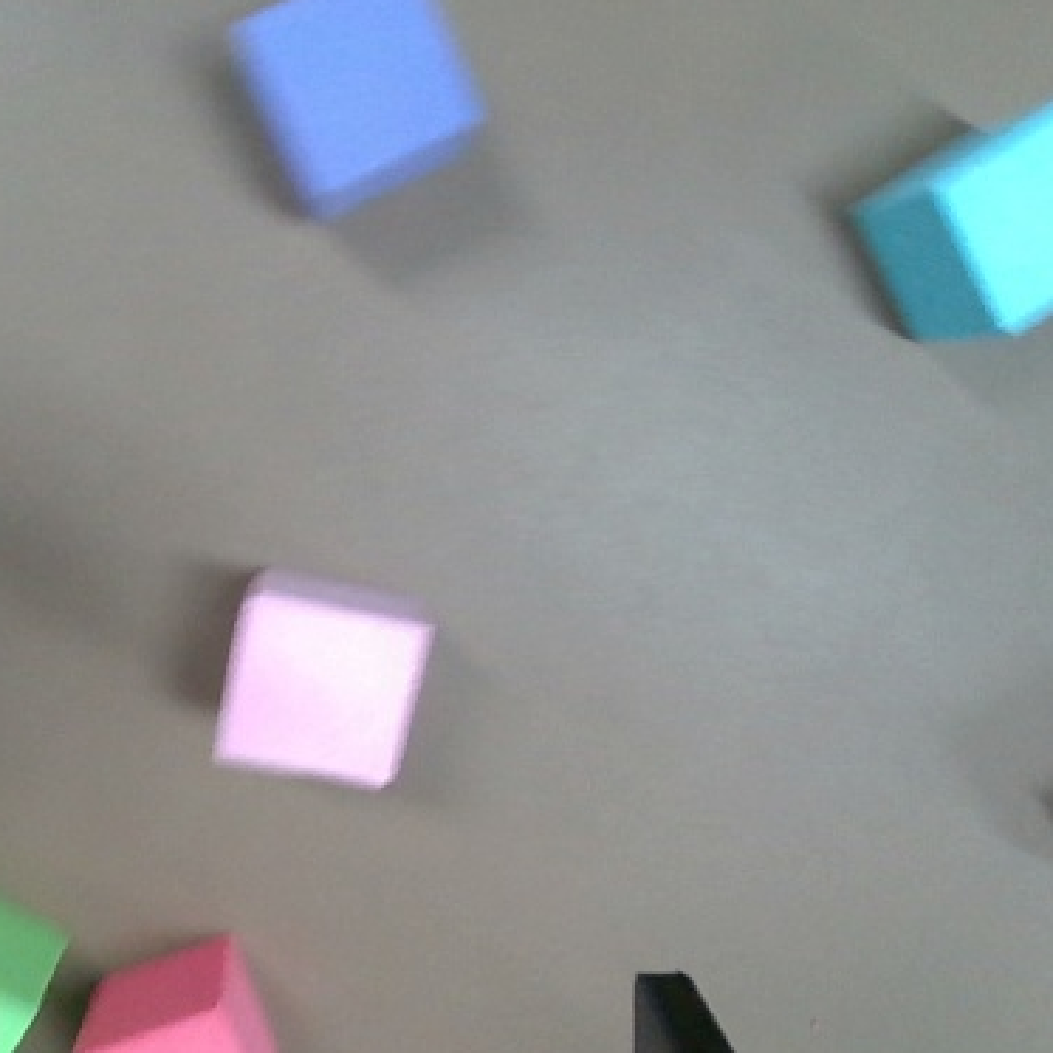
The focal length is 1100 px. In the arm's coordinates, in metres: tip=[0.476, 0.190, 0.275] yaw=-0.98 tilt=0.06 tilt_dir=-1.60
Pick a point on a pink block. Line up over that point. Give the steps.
Pink block: pixel (323, 678)
Where the gripper would land: (319, 668)
Offset right in the image: about 0.001 m
Offset up in the image: about -0.003 m
Image right, in the arm's axes = (cos(yaw), sin(yaw)) = (cos(-0.98), sin(-0.98)) = (0.557, -0.830)
Image up, in the arm's axes = (-sin(yaw), cos(yaw)) = (0.830, 0.557)
Move = offset right * image right + offset up * image up = 0.001 * (0.557, -0.830) + (-0.003) * (0.830, 0.557) = (-0.002, -0.003) m
Goal = tip + move = (0.476, 0.190) + (-0.002, -0.003) = (0.474, 0.187) m
Distance to move = sqrt((-0.002)^2 + (-0.003)^2) = 0.004 m
Already lined up (within 0.02 m)? 0.004 < 0.02, so yes
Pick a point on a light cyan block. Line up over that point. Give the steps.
Light cyan block: pixel (1009, 215)
Where the gripper would land: (319, 668)
Offset right in the image: about 0.244 m
Offset up in the image: about 0.154 m
Image right, in the arm's axes = (cos(yaw), sin(yaw)) = (cos(-0.98), sin(-0.98)) = (0.557, -0.830)
Image up, in the arm's axes = (-sin(yaw), cos(yaw)) = (0.830, 0.557)
Move = offset right * image right + offset up * image up = 0.244 * (0.557, -0.830) + 0.154 * (0.830, 0.557) = (0.264, -0.117) m
Goal = tip + move = (0.476, 0.190) + (0.264, -0.117) = (0.740, 0.073) m
Distance to move = sqrt(0.264^2 + (-0.117)^2) = 0.289 m
Already lined up (within 0.02 m)? 0.289 >= 0.02, so no
